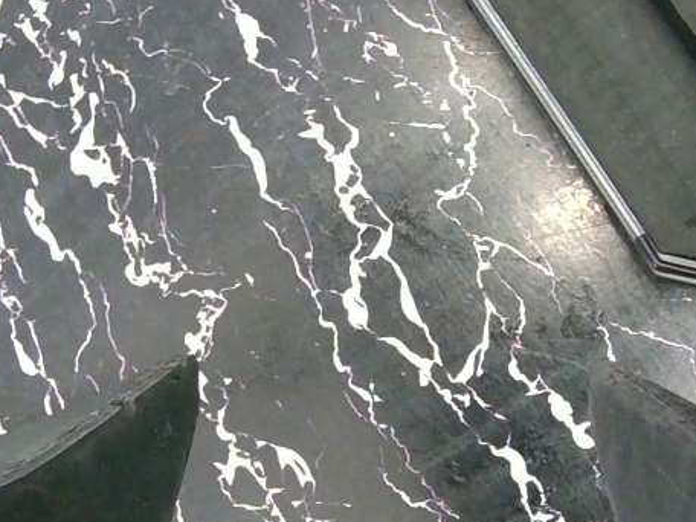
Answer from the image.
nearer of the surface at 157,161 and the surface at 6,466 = the surface at 6,466
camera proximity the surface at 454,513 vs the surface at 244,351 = the surface at 454,513
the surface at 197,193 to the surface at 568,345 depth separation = 87 mm
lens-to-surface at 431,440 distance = 313 mm
